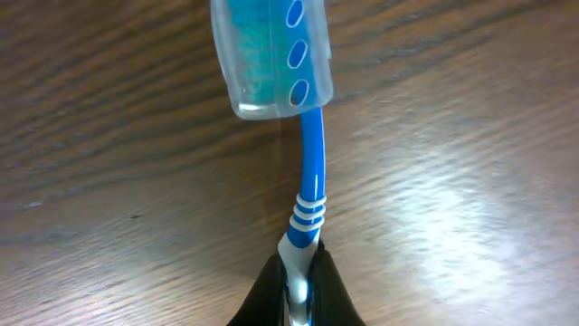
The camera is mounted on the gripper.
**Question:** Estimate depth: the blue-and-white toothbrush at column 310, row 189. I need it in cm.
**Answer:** 8.2

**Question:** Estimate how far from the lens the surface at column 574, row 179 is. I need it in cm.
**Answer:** 8.5

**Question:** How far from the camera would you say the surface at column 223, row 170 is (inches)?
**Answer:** 3.4

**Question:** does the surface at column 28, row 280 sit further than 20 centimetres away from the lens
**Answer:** No

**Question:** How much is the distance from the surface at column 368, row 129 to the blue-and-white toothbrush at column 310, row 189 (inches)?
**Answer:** 0.9

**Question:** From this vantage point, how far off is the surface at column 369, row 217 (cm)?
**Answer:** 9.0

